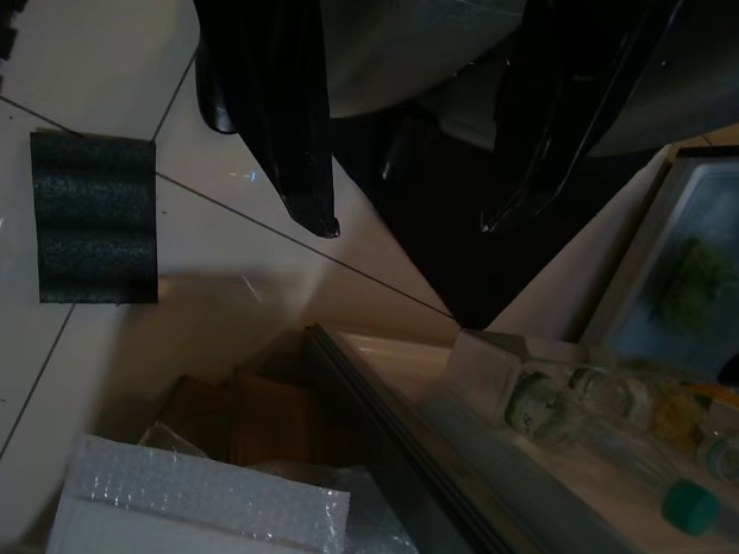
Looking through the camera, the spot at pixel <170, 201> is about 62 cm away.
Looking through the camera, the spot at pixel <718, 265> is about 83 cm away.
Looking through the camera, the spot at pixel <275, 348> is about 72 cm away.
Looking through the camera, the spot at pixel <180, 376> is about 68 cm away.
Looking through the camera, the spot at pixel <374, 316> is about 78 cm away.
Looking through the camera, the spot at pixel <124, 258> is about 61 cm away.
